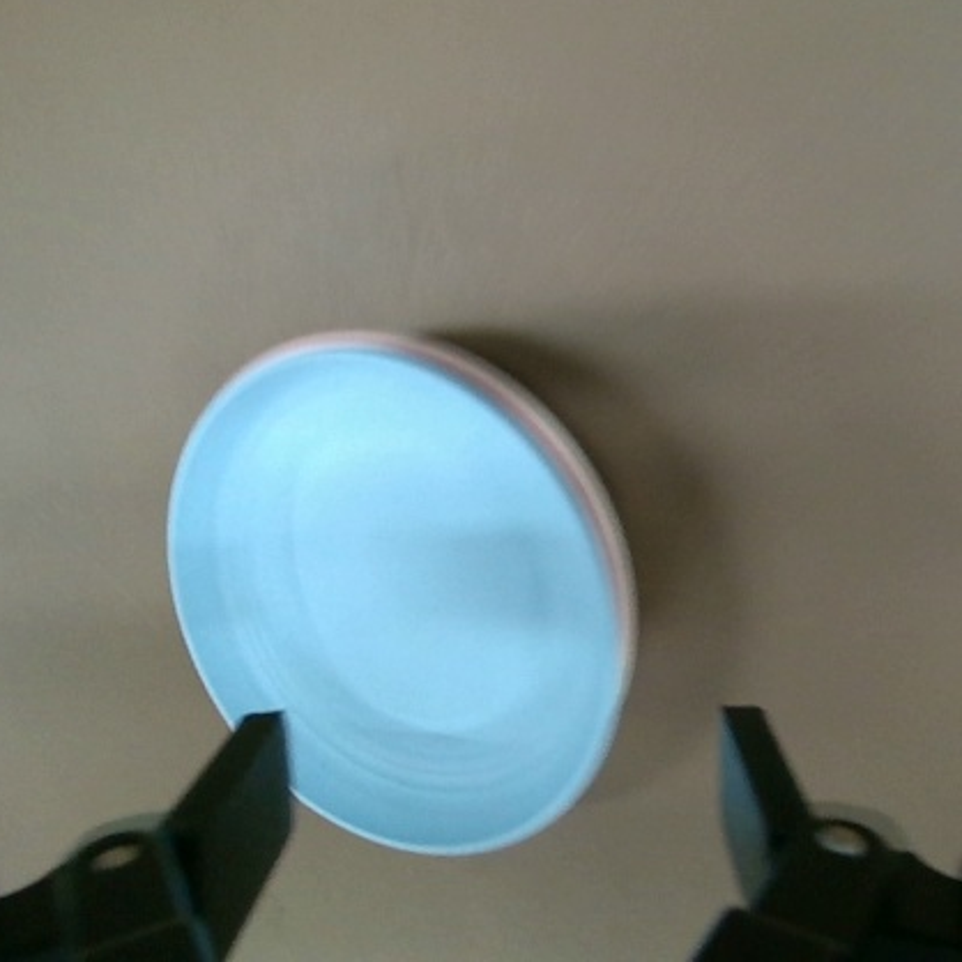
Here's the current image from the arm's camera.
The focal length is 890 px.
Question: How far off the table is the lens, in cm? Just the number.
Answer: 29.4

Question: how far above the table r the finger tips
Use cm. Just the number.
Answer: 16.0

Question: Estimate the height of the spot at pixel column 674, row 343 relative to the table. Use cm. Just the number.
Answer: 0.0

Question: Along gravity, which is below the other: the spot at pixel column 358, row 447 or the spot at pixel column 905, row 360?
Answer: spot at pixel column 905, row 360

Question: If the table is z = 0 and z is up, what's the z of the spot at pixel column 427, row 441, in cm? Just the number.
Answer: 2.5

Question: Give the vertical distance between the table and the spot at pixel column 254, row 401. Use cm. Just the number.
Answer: 4.5

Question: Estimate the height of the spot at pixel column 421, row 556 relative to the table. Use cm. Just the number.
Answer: 2.3

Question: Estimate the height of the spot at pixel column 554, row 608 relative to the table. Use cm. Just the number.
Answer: 2.7

